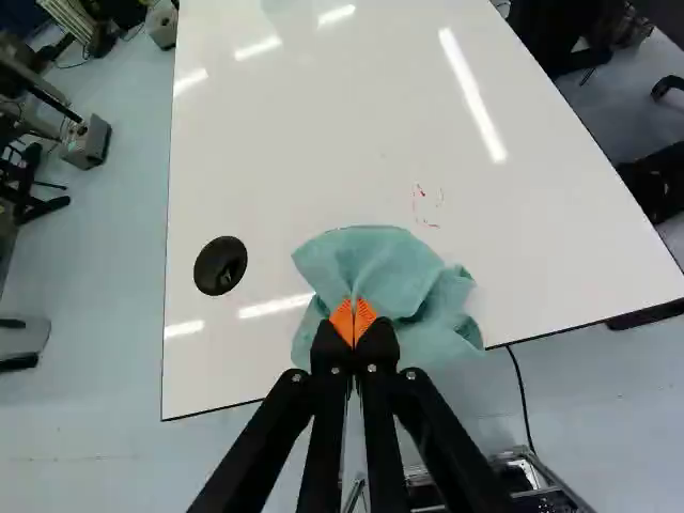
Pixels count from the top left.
Estimate how far from the lens the black round grommet at [220, 265] is.
1) 344 mm
2) 234 mm
3) 159 mm
1) 344 mm
is point [525, 485] more distant from the lens than point [545, 169]
1) Yes
2) No
1) Yes
What's the range from the camera to point [533, 498]?
1) 542 mm
2) 1902 mm
3) 3565 mm
4) 1015 mm
1) 542 mm
Is point [98, 14] more remote from the camera than point [257, 237]?
1) No
2) Yes
2) Yes
Which object lies further away from the lens, point [605, 76] or point [619, 408]?
1) point [605, 76]
2) point [619, 408]
1) point [605, 76]
Length of the straight line joining point [533, 498] and point [605, 76]?
1) 7669 mm
2) 3601 mm
3) 16332 mm
4) 1691 mm
4) 1691 mm
